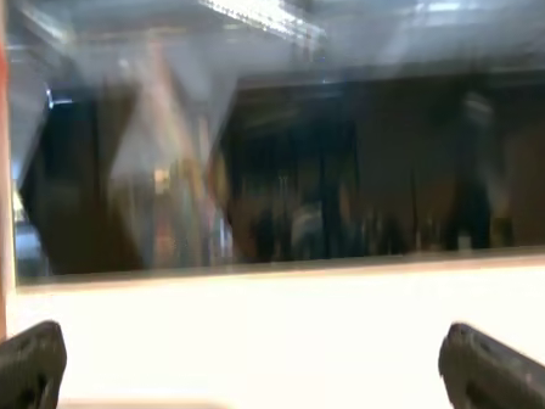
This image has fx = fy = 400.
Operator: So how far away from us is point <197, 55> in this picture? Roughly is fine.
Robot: 87 centimeters
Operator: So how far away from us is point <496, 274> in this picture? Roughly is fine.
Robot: 80 centimeters
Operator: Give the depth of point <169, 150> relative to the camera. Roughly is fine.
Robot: 85 centimeters
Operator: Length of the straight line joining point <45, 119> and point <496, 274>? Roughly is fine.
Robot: 100 centimeters
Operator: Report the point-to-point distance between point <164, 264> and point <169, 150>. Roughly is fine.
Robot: 25 centimeters
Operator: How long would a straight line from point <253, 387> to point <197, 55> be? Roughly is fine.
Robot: 71 centimeters
